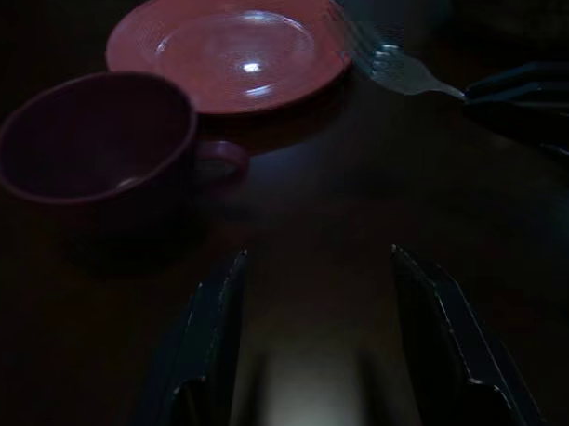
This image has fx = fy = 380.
In this picture, how far from the camera is the point at x=340, y=159?
=> 264 mm
need distance the point at x=520, y=30 to the point at x=340, y=159
=> 190 mm
please estimate depth for the point at x=123, y=13
=> 403 mm
Does the point at x=458, y=320 appear deeper in the image than the point at x=295, y=83?
=> no
Say the depth of the point at x=557, y=313.
=> 193 mm
What's the length of the vector from the point at x=538, y=6 to the point at x=123, y=13?
=> 384 mm
If I'm looking through this camera, how far away is the point at x=538, y=6?
=> 284 mm
the depth at the point at x=520, y=30?
=> 304 mm
